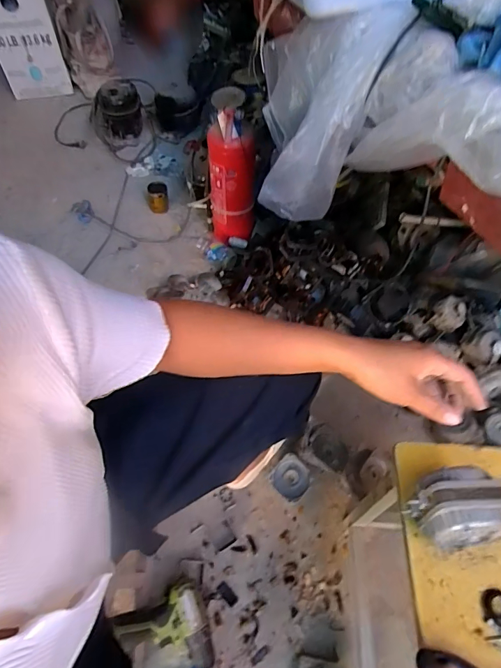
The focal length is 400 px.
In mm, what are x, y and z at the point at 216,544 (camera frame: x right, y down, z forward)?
(-67, 418, 841)

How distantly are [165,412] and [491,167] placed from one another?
0.52 metres

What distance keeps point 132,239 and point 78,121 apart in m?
0.68

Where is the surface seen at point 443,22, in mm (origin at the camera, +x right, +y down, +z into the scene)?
(271, -438, 532)

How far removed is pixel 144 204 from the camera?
4.576 ft

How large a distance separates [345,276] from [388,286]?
0.391 feet

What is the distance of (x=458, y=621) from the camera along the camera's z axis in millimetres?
424

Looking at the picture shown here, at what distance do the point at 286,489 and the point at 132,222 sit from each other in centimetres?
100.3

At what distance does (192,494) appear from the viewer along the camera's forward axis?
1.912 feet

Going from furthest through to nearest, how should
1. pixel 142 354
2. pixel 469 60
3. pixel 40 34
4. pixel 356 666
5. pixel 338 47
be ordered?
pixel 40 34 → pixel 356 666 → pixel 338 47 → pixel 469 60 → pixel 142 354

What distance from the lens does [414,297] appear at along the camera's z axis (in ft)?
3.51

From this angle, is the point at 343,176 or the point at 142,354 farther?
the point at 343,176

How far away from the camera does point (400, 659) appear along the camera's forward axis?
2.420ft

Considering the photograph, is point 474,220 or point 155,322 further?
point 474,220

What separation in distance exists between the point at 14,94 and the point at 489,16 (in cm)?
184.0

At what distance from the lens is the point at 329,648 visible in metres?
0.75

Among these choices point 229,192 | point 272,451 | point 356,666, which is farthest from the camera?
point 229,192

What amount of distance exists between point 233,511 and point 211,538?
0.07 meters

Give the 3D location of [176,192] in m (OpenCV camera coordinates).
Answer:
(-0.275, -0.541, 1.492)

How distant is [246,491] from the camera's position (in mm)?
913

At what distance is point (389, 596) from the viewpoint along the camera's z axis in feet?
2.62

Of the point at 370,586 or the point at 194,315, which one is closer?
the point at 194,315

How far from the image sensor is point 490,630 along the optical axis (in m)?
0.42
